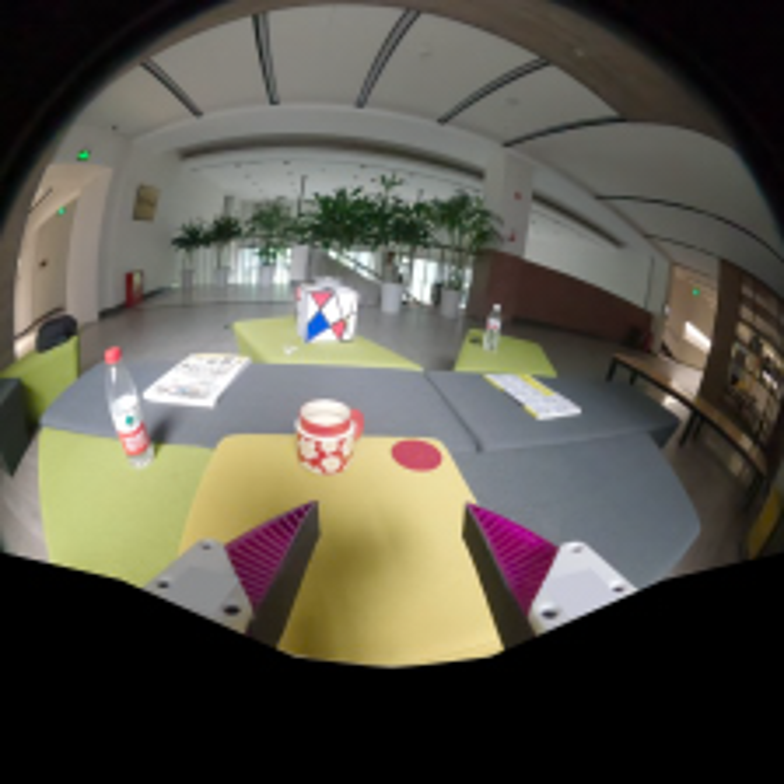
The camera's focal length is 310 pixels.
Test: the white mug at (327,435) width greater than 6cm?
yep
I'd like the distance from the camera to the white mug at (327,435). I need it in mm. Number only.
429
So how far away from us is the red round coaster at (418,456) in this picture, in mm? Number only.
532
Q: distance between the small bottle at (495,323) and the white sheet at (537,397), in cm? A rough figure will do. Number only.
59
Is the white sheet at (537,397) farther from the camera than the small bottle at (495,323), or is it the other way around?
small bottle
